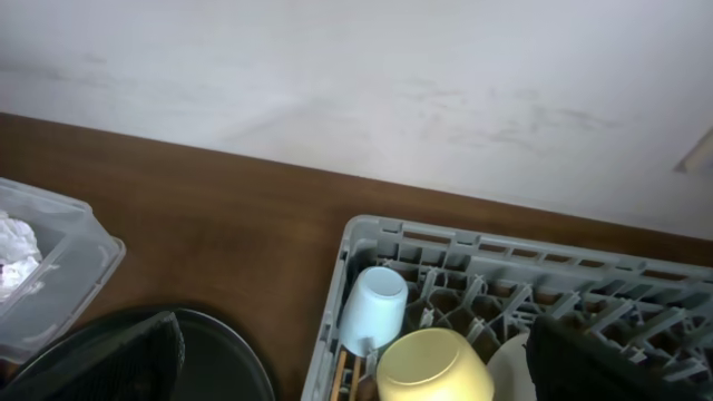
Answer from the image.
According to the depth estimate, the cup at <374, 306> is 380 mm from the camera.
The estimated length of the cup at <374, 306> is 101 mm.
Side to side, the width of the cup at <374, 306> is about 65 mm.
